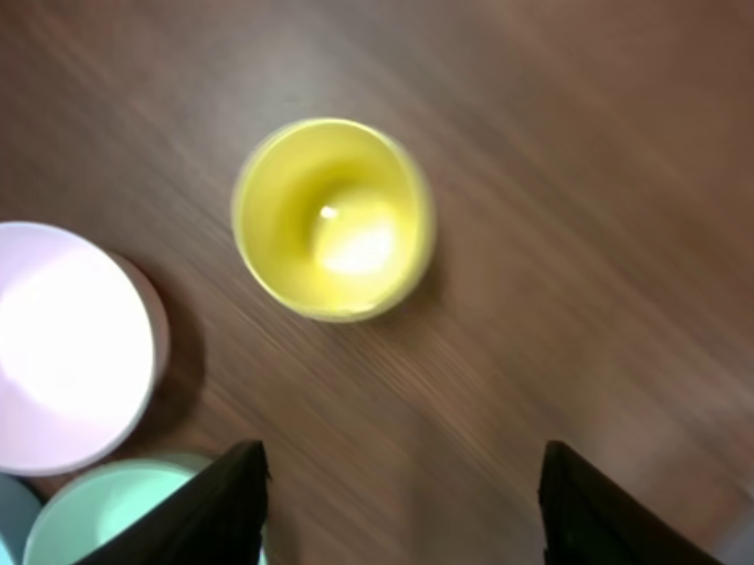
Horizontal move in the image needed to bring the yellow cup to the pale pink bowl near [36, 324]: left.
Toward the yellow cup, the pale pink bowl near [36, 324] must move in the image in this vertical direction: up.
